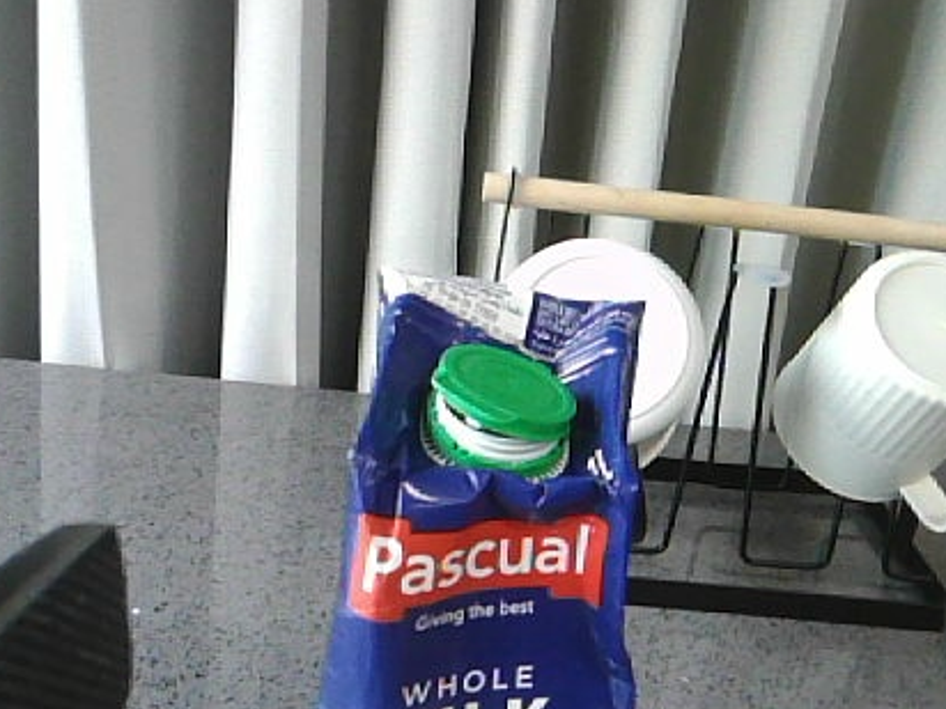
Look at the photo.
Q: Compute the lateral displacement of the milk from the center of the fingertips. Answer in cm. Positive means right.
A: -1.1
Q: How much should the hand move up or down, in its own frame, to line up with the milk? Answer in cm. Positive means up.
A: -7.3
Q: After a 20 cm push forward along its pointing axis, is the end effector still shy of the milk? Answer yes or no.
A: No.
